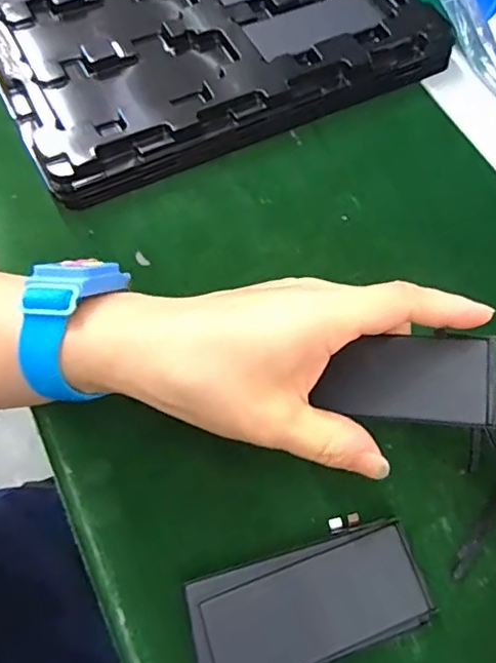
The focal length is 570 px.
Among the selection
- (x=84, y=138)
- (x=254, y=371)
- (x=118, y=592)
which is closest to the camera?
(x=254, y=371)

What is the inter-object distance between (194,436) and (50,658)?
0.154 meters

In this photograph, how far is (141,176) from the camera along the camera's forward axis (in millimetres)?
344

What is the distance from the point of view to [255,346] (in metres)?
0.226

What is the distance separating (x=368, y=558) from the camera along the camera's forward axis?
25.1cm

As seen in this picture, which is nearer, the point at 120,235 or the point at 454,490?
the point at 454,490

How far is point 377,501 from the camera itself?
10.63 inches

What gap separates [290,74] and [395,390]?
0.220 metres

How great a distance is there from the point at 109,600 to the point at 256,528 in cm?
6.7

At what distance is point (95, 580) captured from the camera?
10.33 inches

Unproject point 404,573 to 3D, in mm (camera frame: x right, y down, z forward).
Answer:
(68, 104, 247)

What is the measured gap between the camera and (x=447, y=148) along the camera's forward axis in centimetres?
36.0

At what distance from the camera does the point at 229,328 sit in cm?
23.0

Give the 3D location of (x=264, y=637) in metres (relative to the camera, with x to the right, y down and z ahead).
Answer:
(0.008, 0.124, 0.242)

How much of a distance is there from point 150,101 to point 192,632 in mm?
285

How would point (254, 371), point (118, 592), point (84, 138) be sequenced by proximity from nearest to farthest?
point (254, 371)
point (118, 592)
point (84, 138)

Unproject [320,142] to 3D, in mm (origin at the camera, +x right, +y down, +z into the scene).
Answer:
(48, -124, 368)

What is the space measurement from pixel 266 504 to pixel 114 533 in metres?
0.068

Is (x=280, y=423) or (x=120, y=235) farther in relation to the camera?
(x=120, y=235)

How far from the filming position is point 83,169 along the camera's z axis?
12.71 inches

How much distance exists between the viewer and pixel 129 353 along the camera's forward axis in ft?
0.768

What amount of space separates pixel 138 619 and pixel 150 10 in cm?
36.0

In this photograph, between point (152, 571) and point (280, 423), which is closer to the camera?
point (280, 423)
